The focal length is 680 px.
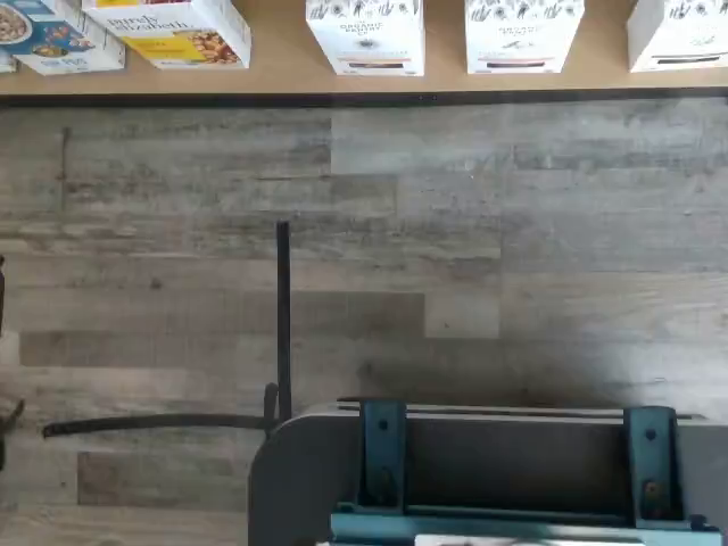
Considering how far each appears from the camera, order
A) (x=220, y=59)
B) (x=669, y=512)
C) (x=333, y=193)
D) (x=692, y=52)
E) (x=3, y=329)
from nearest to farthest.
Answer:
(x=669, y=512) < (x=692, y=52) < (x=220, y=59) < (x=333, y=193) < (x=3, y=329)

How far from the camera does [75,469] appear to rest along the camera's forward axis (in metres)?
1.047

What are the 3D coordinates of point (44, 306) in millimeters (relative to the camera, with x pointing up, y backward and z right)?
(-32, -1067, -508)

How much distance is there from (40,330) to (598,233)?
0.845 meters

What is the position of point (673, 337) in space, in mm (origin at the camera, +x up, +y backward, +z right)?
(-70, -928, 404)

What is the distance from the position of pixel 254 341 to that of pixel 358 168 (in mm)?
298

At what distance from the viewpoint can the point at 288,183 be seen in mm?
1015

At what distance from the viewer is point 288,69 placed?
3.098 ft

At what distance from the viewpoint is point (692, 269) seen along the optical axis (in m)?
0.928

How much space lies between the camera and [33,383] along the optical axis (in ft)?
3.495

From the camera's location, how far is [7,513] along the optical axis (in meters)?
1.061

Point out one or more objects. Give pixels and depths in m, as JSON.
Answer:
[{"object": "shelf lip", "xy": [273, 100], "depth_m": 0.999}]

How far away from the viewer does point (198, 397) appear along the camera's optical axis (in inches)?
40.30

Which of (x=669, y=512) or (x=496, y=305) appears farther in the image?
(x=496, y=305)

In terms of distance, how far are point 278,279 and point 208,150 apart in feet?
0.729

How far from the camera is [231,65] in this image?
36.96 inches

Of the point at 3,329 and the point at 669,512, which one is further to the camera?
the point at 3,329

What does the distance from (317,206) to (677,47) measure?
50.6 centimetres
